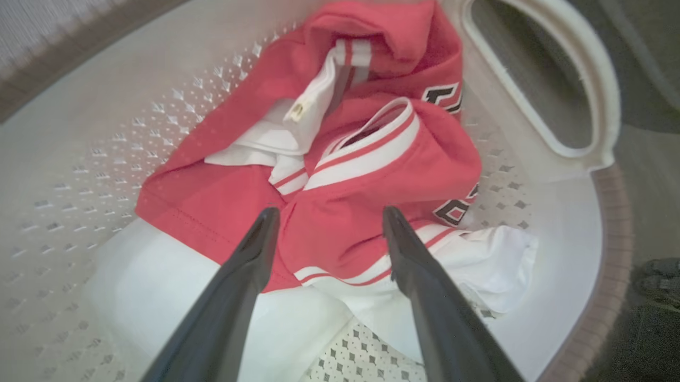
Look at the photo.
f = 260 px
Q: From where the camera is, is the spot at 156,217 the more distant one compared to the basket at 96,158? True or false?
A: true
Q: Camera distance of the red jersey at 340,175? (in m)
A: approx. 0.155 m
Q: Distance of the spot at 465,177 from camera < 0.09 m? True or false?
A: false
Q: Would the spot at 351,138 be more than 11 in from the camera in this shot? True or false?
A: false
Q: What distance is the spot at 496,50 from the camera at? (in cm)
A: approx. 13.5 cm
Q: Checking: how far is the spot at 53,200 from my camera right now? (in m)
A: approx. 0.118 m
